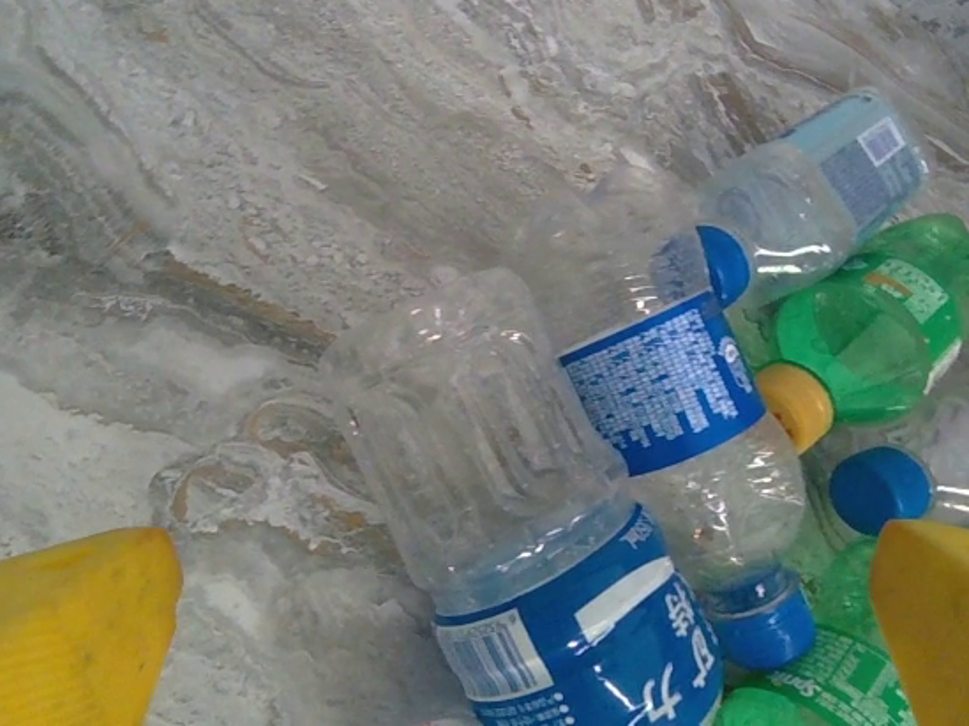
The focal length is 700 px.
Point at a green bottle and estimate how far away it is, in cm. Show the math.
Location: (865, 338)
Edge pixels: (841, 268), (926, 390)
Span in the image = √((926 − 841)² + (390 − 268)²) = 149 px
Actual span ≈ 5.4 cm
Depth = focal length × actual span ÷ span in the image = 700 × 5.4 ÷ 149 = 25.4 cm
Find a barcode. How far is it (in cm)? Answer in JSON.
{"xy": [493, 656], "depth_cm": 15.4}
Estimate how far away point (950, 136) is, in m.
0.452
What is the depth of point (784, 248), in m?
0.263
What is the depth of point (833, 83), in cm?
40.2
